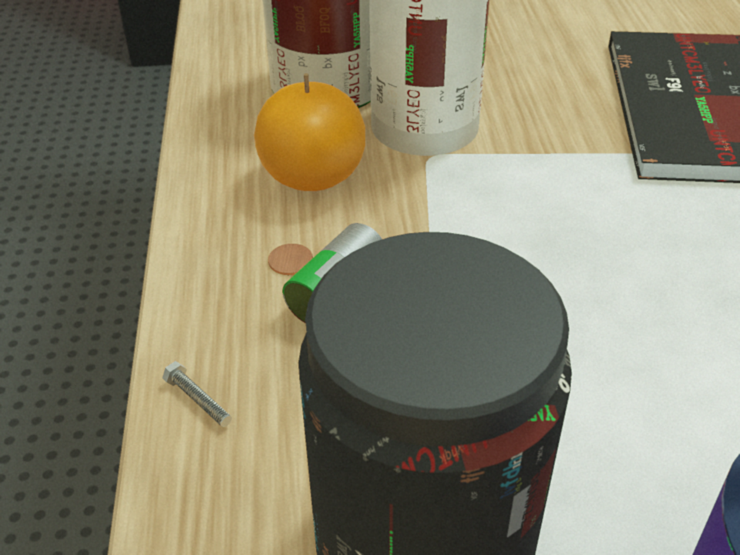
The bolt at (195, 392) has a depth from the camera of 14.9 inches.
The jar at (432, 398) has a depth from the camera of 9.0 inches.
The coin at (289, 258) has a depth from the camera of 17.7 inches.
